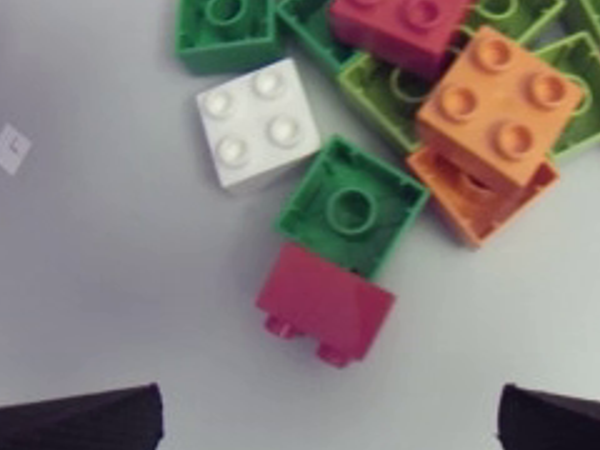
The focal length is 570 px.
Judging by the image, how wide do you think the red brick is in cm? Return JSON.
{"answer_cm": 2.0}
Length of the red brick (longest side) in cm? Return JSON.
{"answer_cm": 3.1}
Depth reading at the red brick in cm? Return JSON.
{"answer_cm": 14.4}
